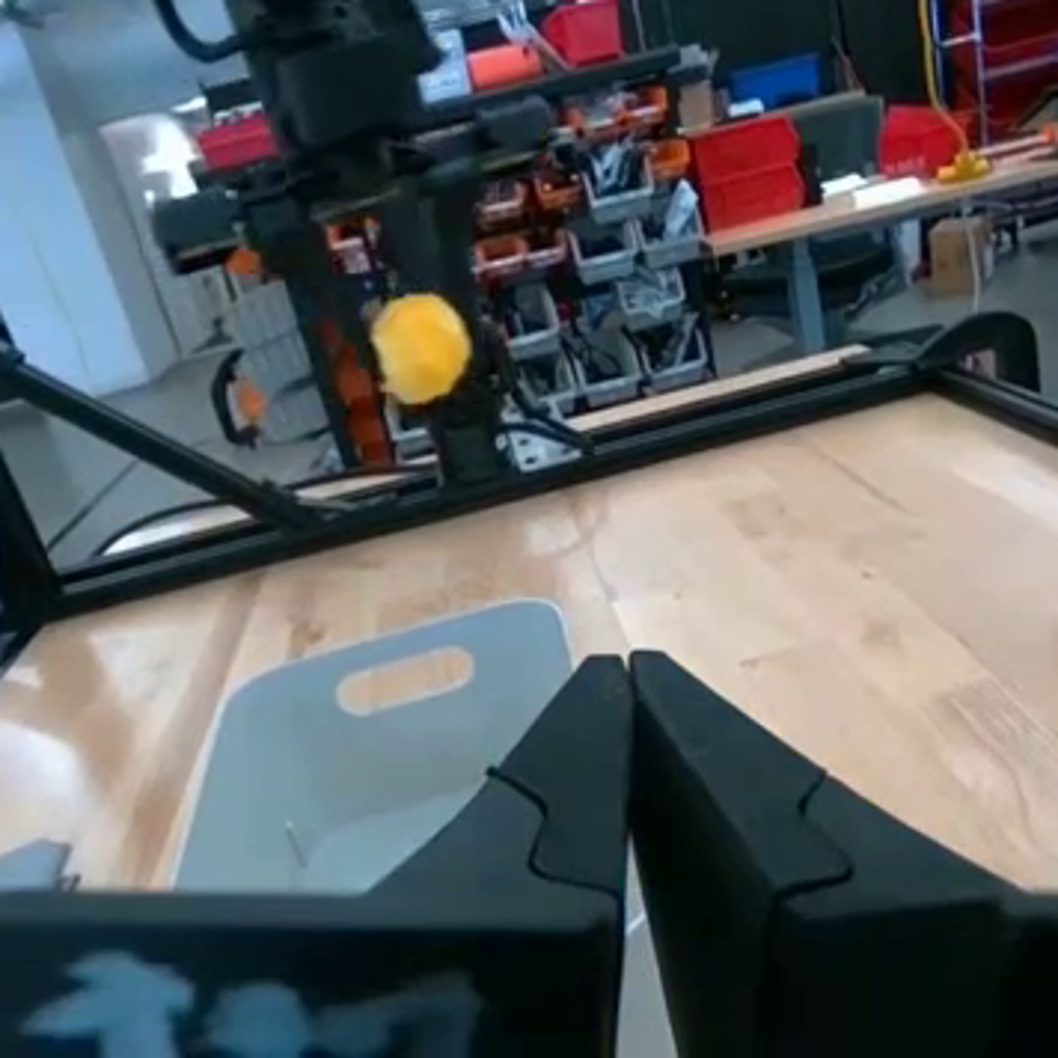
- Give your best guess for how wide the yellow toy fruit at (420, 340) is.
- 41 mm.
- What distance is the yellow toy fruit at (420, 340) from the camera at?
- 424 mm.
